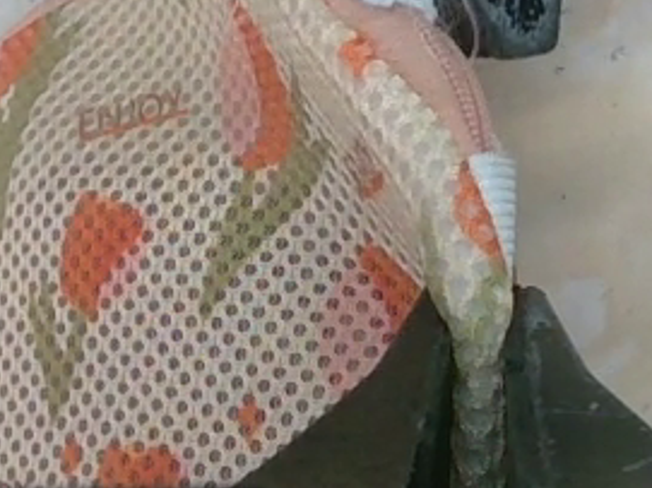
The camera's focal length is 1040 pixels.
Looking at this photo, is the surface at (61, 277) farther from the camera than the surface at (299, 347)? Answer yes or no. Yes
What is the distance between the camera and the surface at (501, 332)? About 12.3 centimeters.
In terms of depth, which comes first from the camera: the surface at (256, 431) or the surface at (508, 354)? The surface at (508, 354) is closer to the camera.
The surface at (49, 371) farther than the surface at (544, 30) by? 4.6 centimeters more distance.
